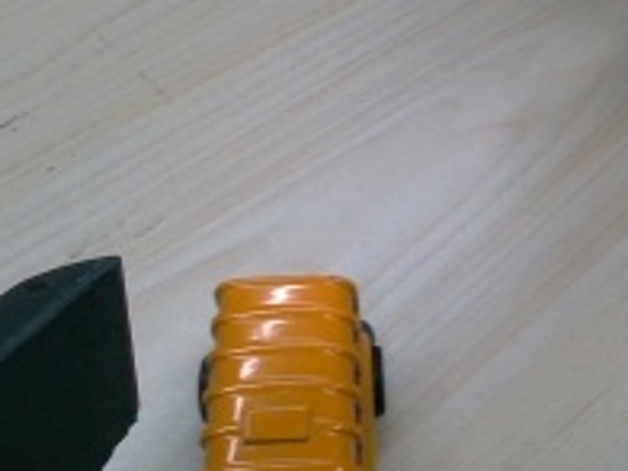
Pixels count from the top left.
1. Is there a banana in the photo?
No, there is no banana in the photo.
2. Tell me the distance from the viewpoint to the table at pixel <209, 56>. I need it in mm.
242 millimeters.
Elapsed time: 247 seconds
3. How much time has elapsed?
The elapsed time is 247 seconds.
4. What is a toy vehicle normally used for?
A toy vehicle is normally used for children's play.
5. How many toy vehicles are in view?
There is one toy vehicle in view.
